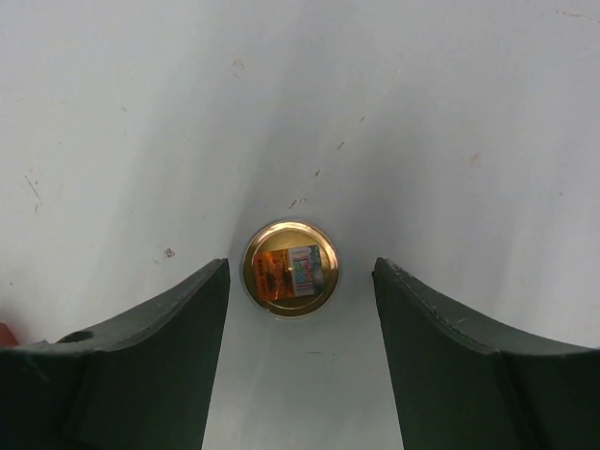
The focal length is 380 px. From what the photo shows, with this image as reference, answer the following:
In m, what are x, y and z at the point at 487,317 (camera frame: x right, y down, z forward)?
(0.045, 0.022, 0.089)

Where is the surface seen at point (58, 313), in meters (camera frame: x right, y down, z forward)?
(-0.105, 0.039, 0.163)

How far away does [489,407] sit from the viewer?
0.060 metres

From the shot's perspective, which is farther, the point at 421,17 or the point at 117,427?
the point at 421,17

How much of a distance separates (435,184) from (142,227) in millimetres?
124

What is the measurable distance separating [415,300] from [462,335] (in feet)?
0.078

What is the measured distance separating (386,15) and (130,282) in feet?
0.517

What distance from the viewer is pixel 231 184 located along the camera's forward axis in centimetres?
16.0

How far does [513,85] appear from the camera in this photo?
152 millimetres

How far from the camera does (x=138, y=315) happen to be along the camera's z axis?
3.57 inches

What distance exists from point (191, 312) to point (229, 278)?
0.051m

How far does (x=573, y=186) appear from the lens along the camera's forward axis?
148mm

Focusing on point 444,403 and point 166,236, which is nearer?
point 444,403

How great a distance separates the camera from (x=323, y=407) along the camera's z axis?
0.151 meters

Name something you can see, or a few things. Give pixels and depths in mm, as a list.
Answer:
- round cap (290, 268): 146 mm

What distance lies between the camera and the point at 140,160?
16.4cm

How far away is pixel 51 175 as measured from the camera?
167 millimetres

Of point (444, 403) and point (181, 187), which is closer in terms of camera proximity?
point (444, 403)
